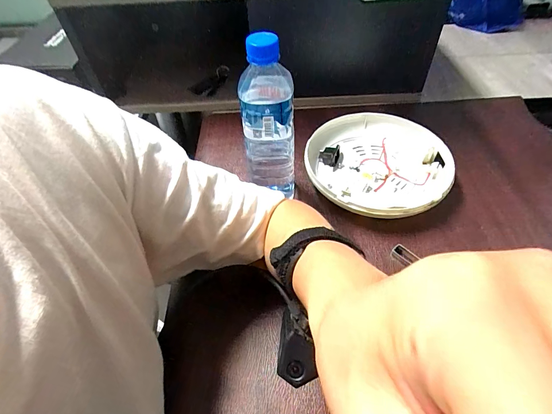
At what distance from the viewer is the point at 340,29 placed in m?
0.509

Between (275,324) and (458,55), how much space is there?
748 millimetres

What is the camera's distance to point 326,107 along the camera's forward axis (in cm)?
62.6

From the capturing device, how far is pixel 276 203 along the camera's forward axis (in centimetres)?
31.9

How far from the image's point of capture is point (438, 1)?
42.4cm

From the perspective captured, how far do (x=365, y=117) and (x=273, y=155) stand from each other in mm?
231

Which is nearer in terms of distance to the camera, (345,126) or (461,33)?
(345,126)

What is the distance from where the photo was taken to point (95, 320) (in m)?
0.210

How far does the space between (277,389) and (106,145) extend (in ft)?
0.872

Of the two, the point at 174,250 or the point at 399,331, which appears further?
the point at 174,250

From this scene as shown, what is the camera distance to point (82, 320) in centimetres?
20.2

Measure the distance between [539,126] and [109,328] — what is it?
71.3cm

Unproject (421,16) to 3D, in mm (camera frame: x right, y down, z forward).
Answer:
(208, -273, 457)

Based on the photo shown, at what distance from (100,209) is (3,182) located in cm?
5.3

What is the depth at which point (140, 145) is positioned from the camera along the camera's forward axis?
0.795 ft

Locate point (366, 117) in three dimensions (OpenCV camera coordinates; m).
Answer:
(0.152, -0.151, 0.538)

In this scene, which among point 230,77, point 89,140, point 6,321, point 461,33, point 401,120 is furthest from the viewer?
point 461,33

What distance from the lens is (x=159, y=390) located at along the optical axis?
261 mm

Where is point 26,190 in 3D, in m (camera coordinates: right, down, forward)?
(-0.147, -0.010, 0.188)

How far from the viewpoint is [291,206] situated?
0.326 meters

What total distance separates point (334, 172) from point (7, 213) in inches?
15.71

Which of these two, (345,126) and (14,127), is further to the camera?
(345,126)

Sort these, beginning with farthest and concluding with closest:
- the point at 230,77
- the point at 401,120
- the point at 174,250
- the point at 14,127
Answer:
the point at 230,77
the point at 401,120
the point at 174,250
the point at 14,127
